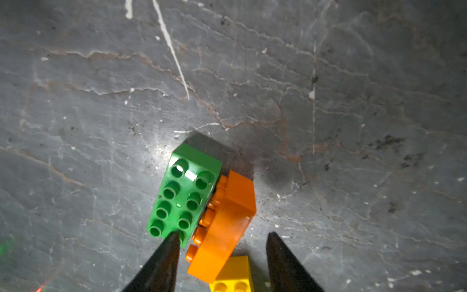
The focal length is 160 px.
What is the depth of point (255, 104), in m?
0.103
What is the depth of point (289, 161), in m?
0.111
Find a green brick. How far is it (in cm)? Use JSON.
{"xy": [193, 169], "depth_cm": 9.9}
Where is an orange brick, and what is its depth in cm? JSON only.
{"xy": [231, 211], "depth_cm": 9.2}
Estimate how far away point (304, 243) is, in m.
0.130
